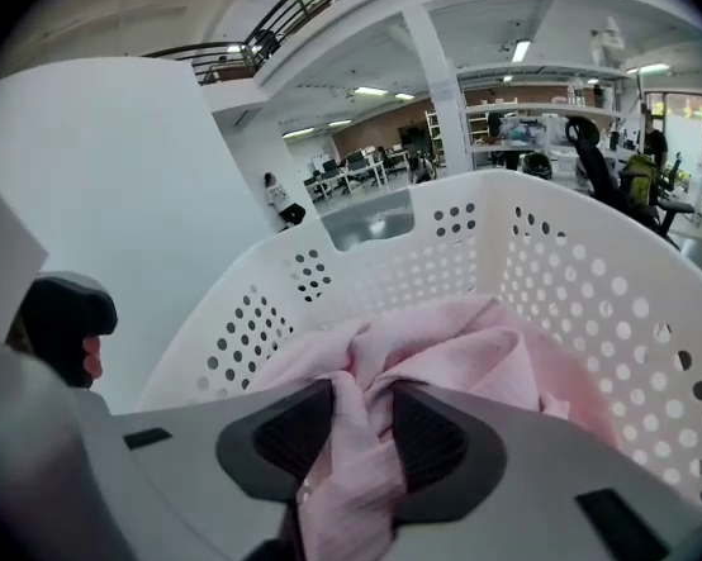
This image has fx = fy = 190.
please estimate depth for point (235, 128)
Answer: Looks like 296.7 centimetres.
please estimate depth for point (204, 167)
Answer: Looks like 84.8 centimetres.
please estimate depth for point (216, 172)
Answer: Looks like 91.1 centimetres.
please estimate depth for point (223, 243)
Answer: Looks like 98.2 centimetres.
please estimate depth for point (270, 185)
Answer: Looks like 360.8 centimetres.
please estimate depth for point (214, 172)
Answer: Looks like 90.4 centimetres.
